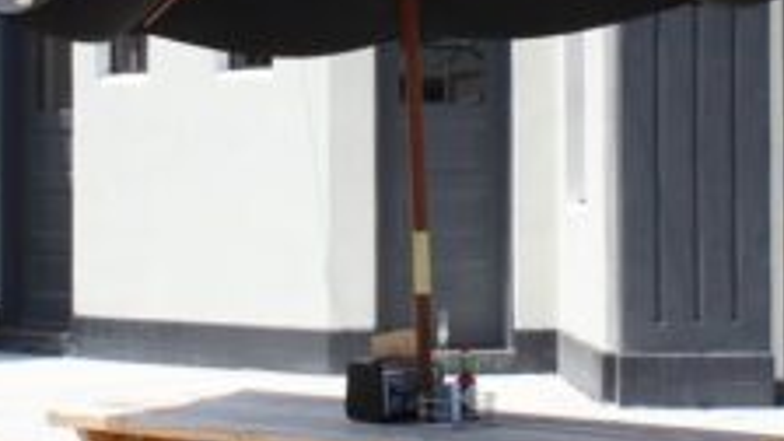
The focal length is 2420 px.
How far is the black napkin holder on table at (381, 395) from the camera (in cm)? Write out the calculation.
Opposite edges: (344, 390), (419, 390)
True size ≈ 19.1 cm
Size in pixels = 419 − 344 = 75 px
Depth = focal length × true size / size in pixels = 2420 × 19.1 / 75 = 616.3 cm
